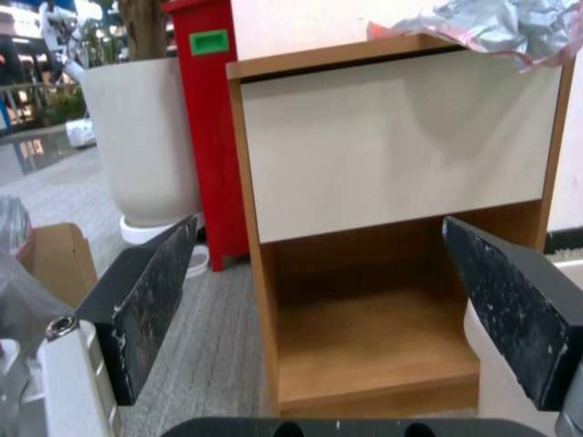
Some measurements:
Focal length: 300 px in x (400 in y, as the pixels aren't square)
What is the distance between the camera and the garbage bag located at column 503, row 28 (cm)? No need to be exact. Approximately 28 centimetres
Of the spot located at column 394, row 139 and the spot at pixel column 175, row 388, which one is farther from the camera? The spot at pixel column 175, row 388
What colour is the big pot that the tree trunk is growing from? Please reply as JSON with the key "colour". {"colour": "white"}
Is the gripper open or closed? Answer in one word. Open
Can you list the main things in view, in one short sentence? There is a wooden cabinet with crinkled plastic on top, a red cabinet, a potted tree, a cardboard box, clear plastic and two black gripper fingers.
